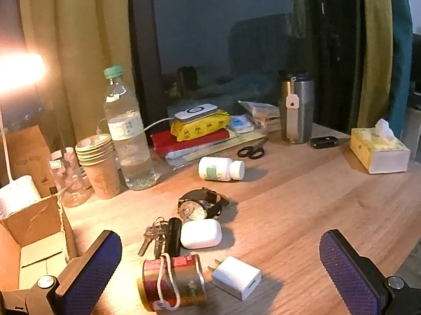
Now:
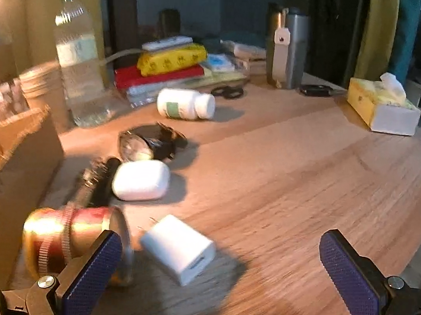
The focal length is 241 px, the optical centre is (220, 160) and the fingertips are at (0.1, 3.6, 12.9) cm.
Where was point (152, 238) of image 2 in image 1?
[219, 272]
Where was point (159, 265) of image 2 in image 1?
[225, 289]
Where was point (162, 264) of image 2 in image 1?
[228, 288]
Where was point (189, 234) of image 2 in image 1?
[244, 267]
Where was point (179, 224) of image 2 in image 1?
[236, 261]
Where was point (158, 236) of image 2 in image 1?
[223, 270]
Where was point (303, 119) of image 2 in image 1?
[314, 172]
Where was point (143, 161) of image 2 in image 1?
[200, 220]
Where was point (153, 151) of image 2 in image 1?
[206, 212]
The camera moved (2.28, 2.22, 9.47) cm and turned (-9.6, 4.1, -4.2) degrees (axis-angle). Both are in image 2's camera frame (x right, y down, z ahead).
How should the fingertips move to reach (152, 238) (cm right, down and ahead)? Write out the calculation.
In image 1: (219, 272)
Lens distortion: too large to triangulate
Depth by eye ~ 15.2 cm
Right of the camera ~ -4.6 cm
Down from the camera ~ 5.3 cm
From the fingertips = (right, down, depth) - fingertips = (-4.6, 5.3, 15.2) - (0.1, 3.6, 12.9) = (-4.7, 1.7, 2.3) cm
Would the fingertips close on that exact spot? no
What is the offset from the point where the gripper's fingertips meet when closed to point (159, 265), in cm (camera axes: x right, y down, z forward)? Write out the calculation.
In image 1: (225, 289)
Lens distortion: too large to triangulate
Depth by eye ~ 15.1 cm
Right of the camera ~ -4.2 cm
Down from the camera ~ 7.2 cm
From the fingertips = (right, down, depth) - fingertips = (-4.2, 7.2, 15.1) - (0.1, 3.6, 12.9) = (-4.3, 3.6, 2.2) cm
Would the fingertips close on that exact spot? no
